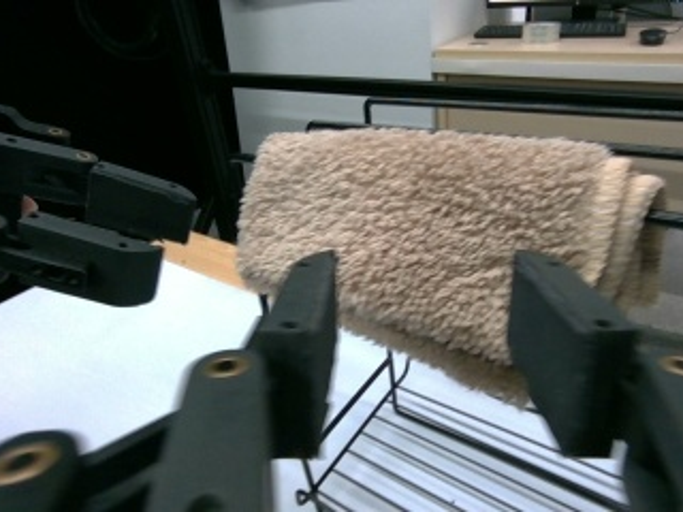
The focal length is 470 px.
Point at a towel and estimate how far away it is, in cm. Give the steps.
Location: (434, 233)
Endpoints: (416, 358), (514, 138)
Span in pixels = √((514 − 416)² + (358 − 138)²) = 241 px
Physical span ≈ 6.9 cm
Distance = focal length × physical span / span in pixels = 470 × 6.9 / 241 = 13.5 cm
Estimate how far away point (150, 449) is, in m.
0.06
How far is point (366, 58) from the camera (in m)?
1.45
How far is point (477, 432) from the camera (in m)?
0.38
